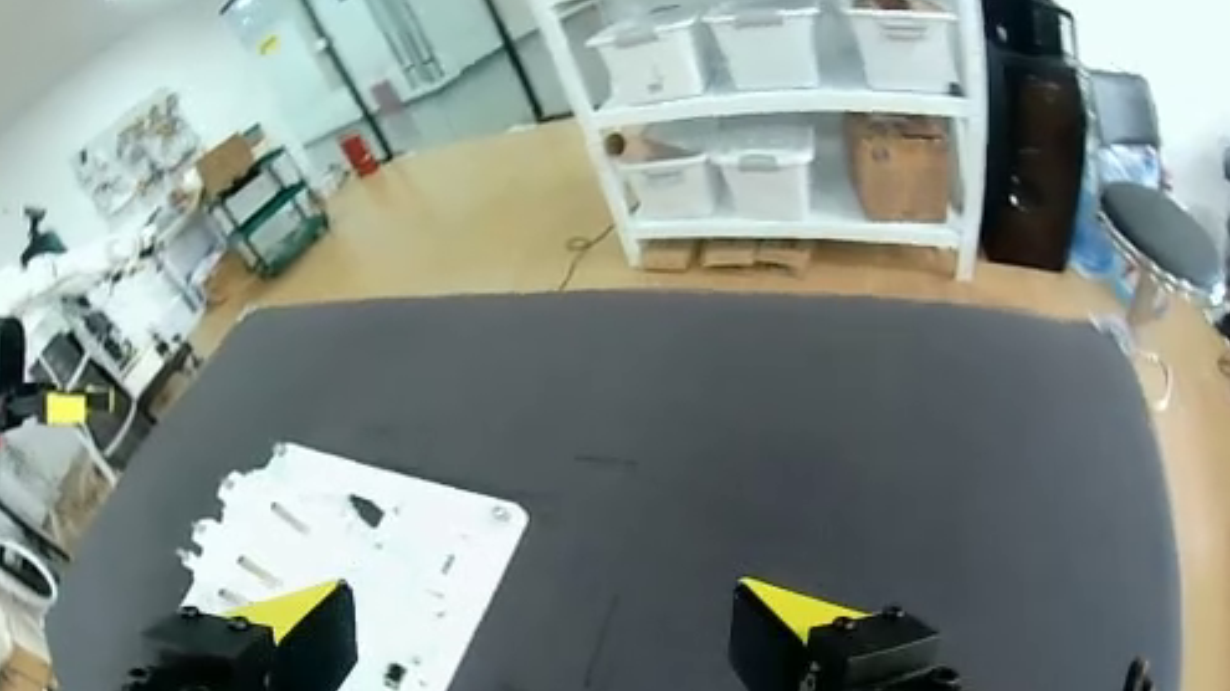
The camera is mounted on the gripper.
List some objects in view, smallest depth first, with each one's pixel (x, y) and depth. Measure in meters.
white plastic bin: [905, 50], 0.796 m
cardboard box: [900, 167], 1.055 m
white plastic bin: [649, 58], 1.104 m
white plastic bin: [766, 170], 1.223 m
white plastic bin: [669, 175], 1.370 m
cardboard box: [716, 254], 1.502 m
cardboard box: [662, 257], 1.583 m
cardboard box: [224, 165], 2.435 m
red object: [359, 152], 3.151 m

